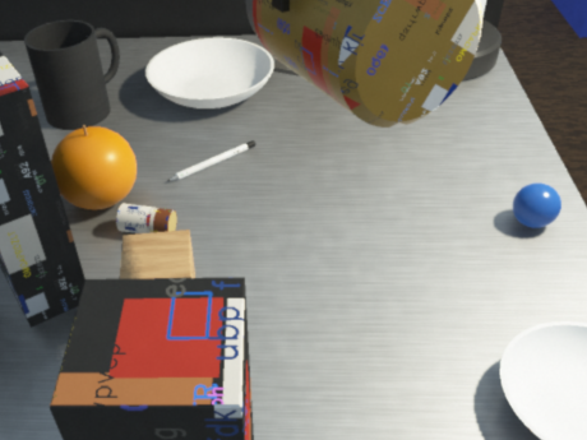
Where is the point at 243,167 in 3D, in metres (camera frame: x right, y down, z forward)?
(-0.053, -0.054, 0.678)

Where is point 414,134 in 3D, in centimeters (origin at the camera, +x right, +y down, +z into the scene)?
(12.9, -9.2, 72.5)

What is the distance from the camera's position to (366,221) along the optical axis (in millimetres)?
614

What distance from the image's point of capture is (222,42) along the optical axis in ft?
2.728

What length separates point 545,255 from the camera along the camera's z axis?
582mm

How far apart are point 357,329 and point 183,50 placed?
472mm

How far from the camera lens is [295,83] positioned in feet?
2.663

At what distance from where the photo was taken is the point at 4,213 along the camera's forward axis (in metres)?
0.438

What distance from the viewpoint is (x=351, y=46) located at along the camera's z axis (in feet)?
1.051

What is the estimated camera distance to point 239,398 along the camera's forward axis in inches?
8.97

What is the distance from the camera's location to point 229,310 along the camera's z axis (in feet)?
0.850
